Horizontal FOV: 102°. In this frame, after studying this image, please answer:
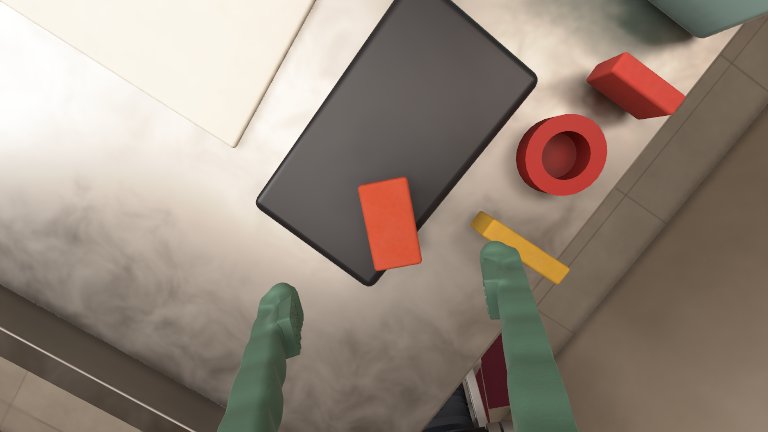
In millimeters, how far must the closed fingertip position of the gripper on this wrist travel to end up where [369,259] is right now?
169

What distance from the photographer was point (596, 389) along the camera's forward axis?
1080 millimetres

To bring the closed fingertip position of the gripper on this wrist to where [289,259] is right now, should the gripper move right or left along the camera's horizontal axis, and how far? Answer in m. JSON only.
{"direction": "left", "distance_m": 0.112}

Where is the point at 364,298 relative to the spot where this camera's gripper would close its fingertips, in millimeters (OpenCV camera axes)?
(-26, 61, 199)

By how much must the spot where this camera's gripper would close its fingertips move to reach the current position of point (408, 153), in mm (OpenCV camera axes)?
(22, -99, 146)

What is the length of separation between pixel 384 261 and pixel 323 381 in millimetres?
190

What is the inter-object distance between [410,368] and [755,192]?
131.3cm

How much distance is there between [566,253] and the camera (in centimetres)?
123.0

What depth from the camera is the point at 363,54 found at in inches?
11.81

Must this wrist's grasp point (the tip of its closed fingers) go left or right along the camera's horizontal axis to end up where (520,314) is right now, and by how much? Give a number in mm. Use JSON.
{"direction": "right", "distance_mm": 42}

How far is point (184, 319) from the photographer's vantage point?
37.8 centimetres

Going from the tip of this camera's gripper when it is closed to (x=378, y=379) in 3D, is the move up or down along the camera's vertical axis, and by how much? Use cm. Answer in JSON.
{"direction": "down", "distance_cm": 16.6}

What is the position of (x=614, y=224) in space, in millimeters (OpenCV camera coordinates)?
(884, 33, 1206)

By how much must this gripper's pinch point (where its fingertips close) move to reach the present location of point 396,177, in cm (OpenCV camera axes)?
(1.0, -7.5, 15.1)

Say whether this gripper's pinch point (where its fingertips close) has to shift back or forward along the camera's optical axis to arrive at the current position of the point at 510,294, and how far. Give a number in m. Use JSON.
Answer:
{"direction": "back", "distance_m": 0.055}

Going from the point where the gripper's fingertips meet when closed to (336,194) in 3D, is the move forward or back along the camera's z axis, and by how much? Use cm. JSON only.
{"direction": "forward", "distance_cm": 15.5}

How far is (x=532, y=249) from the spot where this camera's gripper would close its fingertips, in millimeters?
183

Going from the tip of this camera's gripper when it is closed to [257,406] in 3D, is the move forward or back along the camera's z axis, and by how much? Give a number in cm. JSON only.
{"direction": "back", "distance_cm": 8.4}

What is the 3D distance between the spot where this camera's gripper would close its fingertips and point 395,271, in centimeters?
19.5

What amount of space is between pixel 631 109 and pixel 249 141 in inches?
15.26
